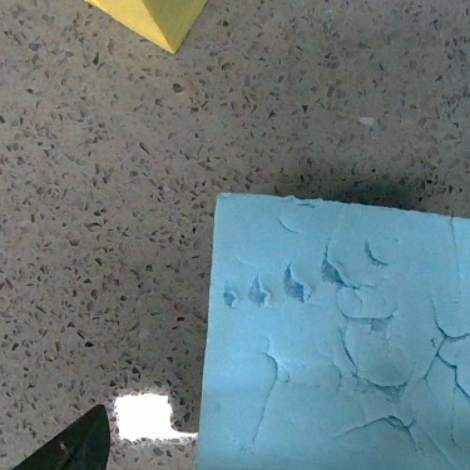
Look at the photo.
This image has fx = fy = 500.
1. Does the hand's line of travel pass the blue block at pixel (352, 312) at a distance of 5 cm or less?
Yes
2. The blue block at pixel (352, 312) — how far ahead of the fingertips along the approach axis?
In the gripper's forward direction, the gap from the tips to the blue block at pixel (352, 312) measures 0.9 cm.
